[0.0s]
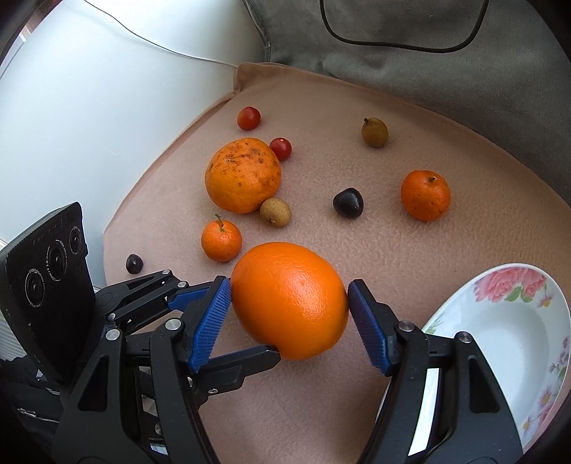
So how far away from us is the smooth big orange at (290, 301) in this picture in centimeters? About 9.9cm.
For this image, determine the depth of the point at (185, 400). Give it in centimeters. Around 4.1cm.
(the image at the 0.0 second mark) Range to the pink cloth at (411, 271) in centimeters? Around 14.0cm.
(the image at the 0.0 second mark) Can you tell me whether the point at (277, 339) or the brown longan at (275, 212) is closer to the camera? Looks like the point at (277, 339).
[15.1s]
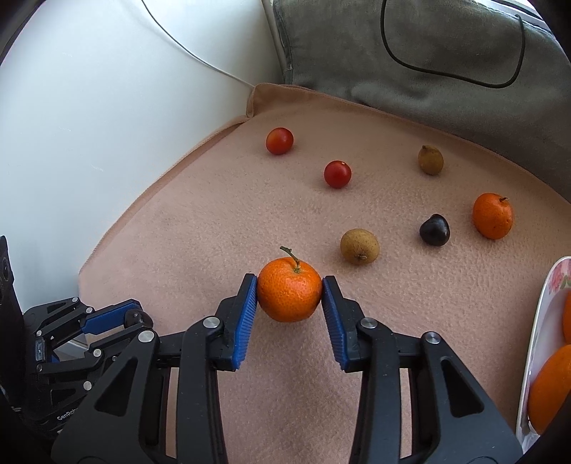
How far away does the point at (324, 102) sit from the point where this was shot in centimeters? Maybe 28.0cm.
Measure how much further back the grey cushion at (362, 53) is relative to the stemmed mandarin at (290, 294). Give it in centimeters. The grey cushion at (362, 53) sits 10.0cm further back.
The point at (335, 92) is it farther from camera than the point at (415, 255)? Yes.
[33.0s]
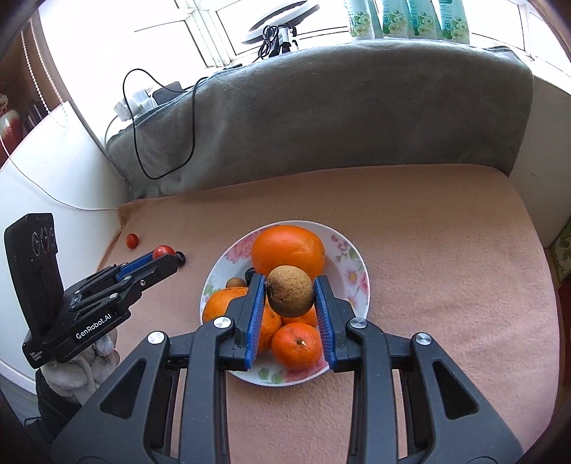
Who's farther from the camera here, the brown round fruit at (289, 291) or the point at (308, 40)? The point at (308, 40) is deeper.
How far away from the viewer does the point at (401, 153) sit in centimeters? Roughly 26.6cm.
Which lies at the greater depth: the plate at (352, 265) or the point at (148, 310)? The point at (148, 310), I'd say.
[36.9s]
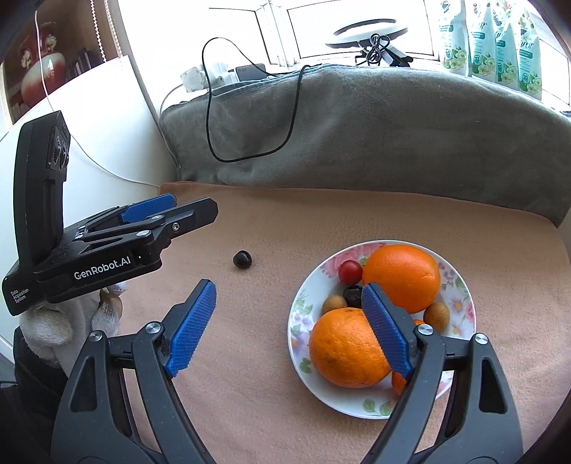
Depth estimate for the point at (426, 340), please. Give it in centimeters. The depth is 6.2cm.
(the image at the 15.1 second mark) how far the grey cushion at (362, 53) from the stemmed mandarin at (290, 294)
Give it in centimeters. I get 28.8cm.
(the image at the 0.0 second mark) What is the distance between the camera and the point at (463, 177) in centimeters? It's about 14.9cm away.
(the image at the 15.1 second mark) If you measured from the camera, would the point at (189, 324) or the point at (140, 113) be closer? The closer one is the point at (189, 324).
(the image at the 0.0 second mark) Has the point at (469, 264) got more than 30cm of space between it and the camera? No.
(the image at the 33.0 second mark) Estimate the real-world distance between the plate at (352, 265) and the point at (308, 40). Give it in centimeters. 91.2cm
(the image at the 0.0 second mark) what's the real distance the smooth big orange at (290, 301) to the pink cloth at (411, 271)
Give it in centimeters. They're about 9.7cm apart.
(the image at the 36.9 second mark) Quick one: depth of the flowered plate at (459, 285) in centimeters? Maybe 16.1cm.
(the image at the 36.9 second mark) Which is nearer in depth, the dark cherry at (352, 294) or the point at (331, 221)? The closer one is the dark cherry at (352, 294).
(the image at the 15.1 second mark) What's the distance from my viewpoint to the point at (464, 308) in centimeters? The depth is 10.7cm.
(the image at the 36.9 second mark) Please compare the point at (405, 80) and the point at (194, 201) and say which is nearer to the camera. the point at (194, 201)
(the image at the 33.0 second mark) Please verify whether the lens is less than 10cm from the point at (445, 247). No.
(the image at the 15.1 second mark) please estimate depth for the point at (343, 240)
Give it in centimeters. 14.6cm or so.
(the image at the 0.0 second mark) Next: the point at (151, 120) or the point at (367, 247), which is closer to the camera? The point at (367, 247) sits closer.
